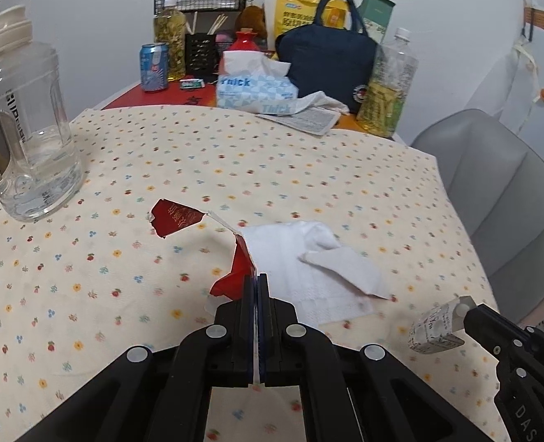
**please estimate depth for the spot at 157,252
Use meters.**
0.194

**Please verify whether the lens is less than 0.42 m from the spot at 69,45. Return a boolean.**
False

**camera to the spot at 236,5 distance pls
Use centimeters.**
50.7

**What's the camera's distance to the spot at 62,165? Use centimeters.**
19.4

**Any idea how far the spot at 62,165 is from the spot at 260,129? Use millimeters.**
285

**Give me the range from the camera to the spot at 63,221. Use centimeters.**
19.4

